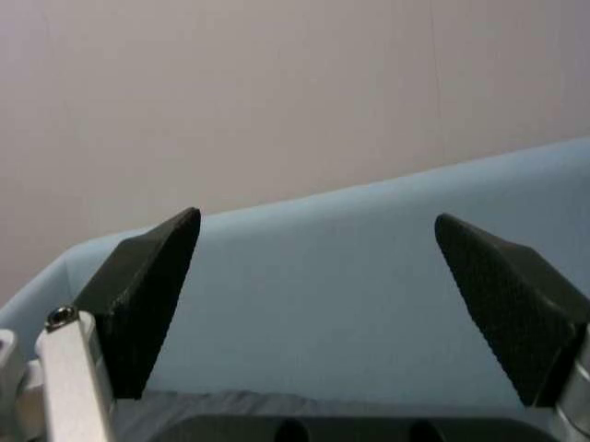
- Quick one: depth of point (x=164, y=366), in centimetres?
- I'd say 91.3 cm.
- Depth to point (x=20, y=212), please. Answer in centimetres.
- The depth is 120.2 cm.
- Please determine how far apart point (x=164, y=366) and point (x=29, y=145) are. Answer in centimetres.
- Just about 84.2 cm.
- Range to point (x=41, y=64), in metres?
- Point (x=41, y=64) sits about 1.039 m away.
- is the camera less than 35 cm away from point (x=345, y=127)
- No
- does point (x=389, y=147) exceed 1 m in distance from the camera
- No
